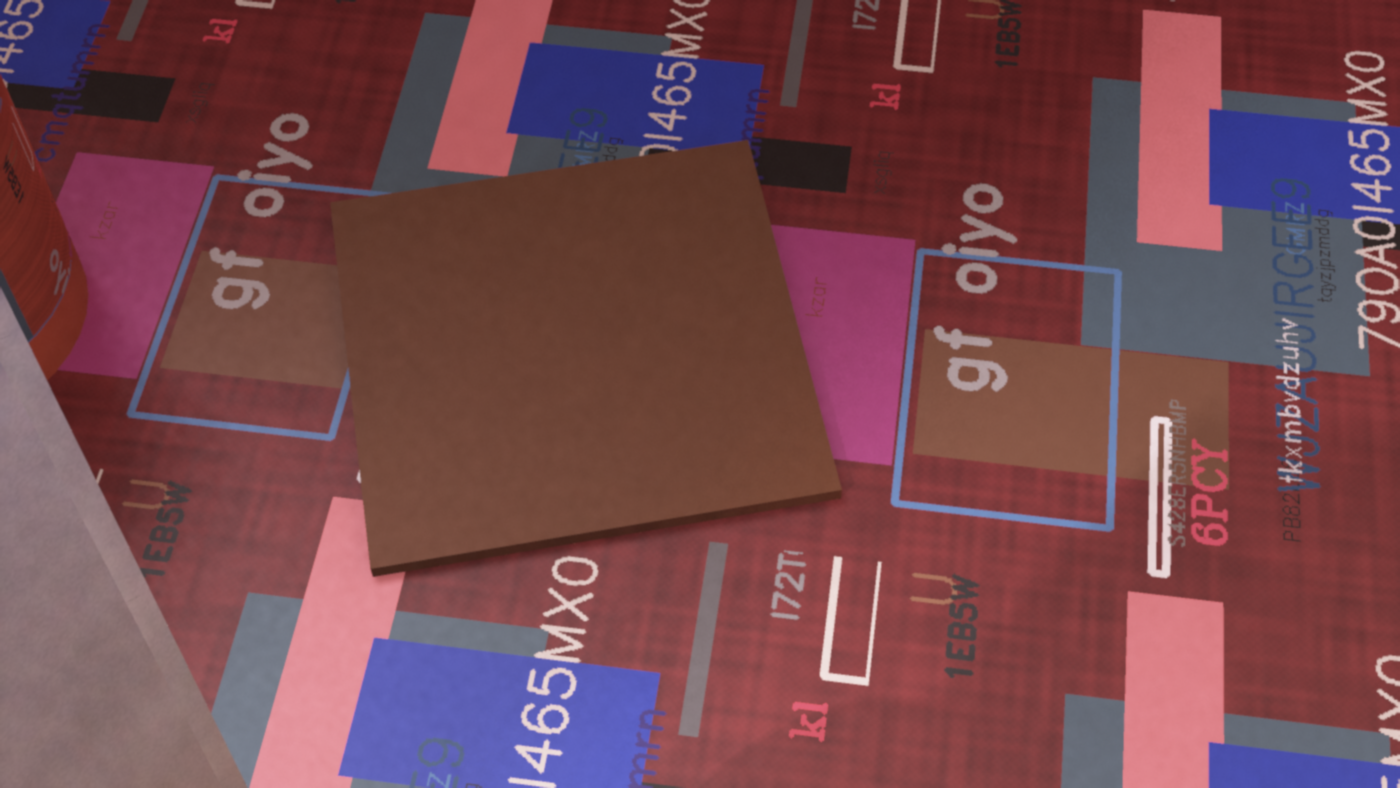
Seen from the camera, the tile at (x=573, y=358) lies at a depth of forty-six centimetres.
In this photo, of the spot at (x=141, y=63) and the spot at (x=0, y=79), the more distant one is the spot at (x=141, y=63).
The spot at (x=87, y=619) lies at roughly thirty centimetres from the camera.
The vector from the tile at (x=573, y=358) to the spot at (x=1261, y=39) has a length of twenty centimetres.
